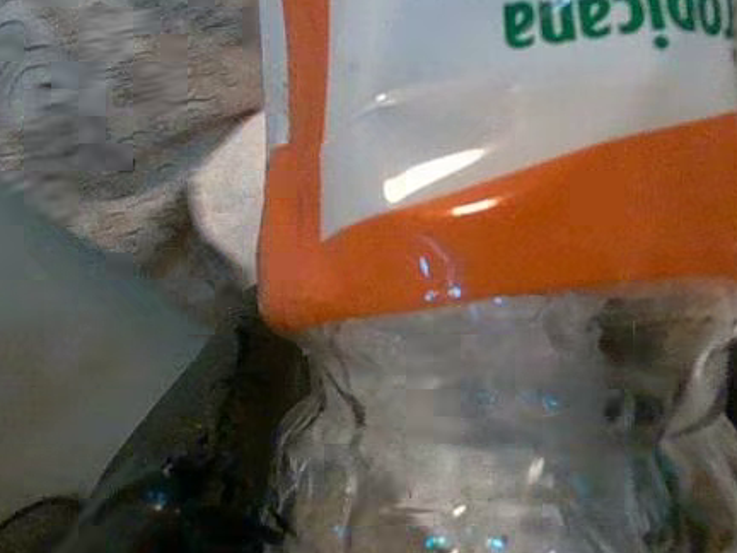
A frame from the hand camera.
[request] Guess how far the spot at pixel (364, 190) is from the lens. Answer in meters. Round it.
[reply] 0.06 meters
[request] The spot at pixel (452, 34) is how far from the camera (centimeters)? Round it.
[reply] 6 centimeters
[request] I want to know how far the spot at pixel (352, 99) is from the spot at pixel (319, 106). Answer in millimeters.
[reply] 5 millimeters
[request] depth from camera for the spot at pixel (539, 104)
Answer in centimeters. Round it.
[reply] 6 centimeters
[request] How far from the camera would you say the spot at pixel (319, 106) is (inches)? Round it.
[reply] 3 inches
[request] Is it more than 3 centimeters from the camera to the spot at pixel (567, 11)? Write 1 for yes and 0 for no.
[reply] 1
